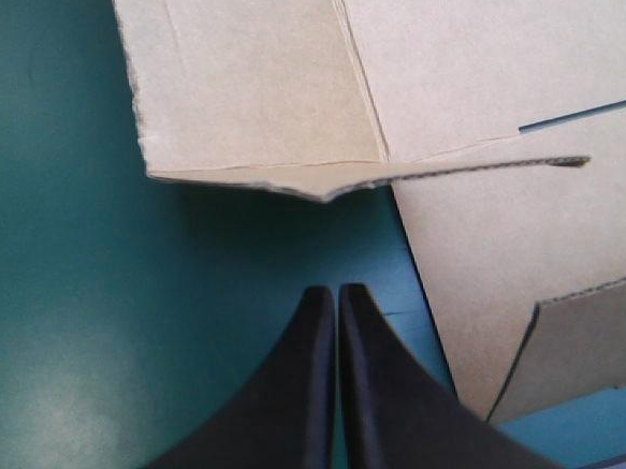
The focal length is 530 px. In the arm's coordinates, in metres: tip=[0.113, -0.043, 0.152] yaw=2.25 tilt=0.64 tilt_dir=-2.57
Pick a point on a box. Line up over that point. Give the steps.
Box: at (476, 50)
Where the gripper would land: (321, 328)
Error right in the picture ≈ 0.071 m
Error up in the picture ≈ 0.116 m
Picture right, in the arm's axes = (cos(yaw), sin(yaw)) = (cos(2.25), sin(2.25)) = (-0.628, 0.778)
Picture up, in the arm's axes = (-sin(yaw), cos(yaw)) = (-0.778, -0.628)
Move = error right * picture right + error up * picture up = 0.071 * (-0.628, 0.778) + 0.116 * (-0.778, -0.628) = (-0.135, -0.018) m
Goal = tip + move = (0.113, -0.043) + (-0.135, -0.018) = (-0.022, -0.061) m
Length of the move = sqrt((-0.135)^2 + (-0.018)^2) = 0.136 m
Lined up already (within 0.02 m)? 0.136 >= 0.02, so no
